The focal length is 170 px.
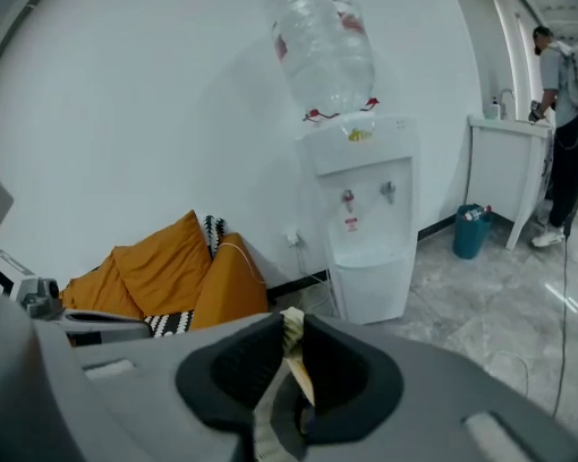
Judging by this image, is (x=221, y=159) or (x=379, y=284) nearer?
(x=379, y=284)

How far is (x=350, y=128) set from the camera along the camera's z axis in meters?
0.325

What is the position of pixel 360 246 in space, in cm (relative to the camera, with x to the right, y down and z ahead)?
(22.2, 4.7, 50.3)

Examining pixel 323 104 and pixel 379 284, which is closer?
pixel 323 104

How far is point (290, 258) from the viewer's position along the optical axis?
922 mm

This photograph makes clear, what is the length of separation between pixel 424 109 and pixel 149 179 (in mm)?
1377

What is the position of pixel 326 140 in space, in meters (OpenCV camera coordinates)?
(0.083, -0.198, 0.346)

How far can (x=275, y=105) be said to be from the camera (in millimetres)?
580

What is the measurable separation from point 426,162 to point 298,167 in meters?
0.752

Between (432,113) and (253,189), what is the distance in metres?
1.030

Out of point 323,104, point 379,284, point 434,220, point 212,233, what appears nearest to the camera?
point 323,104

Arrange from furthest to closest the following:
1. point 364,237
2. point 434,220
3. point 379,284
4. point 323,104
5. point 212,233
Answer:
point 434,220
point 212,233
point 379,284
point 364,237
point 323,104

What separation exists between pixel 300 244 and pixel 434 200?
92.4 centimetres

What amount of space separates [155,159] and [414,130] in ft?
2.943

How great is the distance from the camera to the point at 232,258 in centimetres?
62.7

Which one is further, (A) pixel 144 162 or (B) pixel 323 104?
(A) pixel 144 162

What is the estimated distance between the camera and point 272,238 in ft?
2.775

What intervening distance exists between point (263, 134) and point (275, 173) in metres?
0.170

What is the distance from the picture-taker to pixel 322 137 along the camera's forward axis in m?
0.343

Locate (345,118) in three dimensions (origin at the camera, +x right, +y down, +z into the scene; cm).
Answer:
(14.5, -29.4, 38.7)

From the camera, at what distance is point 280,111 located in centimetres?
59.2

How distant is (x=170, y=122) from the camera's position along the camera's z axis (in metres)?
0.538

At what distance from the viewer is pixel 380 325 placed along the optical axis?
68.6 cm
